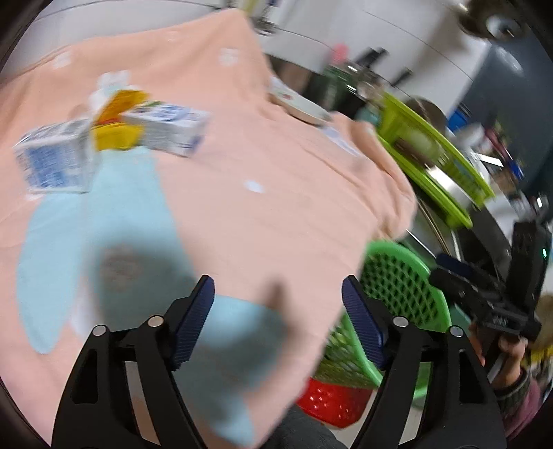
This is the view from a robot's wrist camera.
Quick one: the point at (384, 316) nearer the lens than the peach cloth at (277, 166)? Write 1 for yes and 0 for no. 1
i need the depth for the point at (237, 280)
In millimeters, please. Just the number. 165
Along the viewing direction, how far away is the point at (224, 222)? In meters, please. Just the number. 0.197
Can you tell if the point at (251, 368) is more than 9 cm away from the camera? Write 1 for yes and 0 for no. 1
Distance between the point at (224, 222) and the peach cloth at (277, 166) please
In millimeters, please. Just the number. 129
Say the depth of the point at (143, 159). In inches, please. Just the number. 8.2
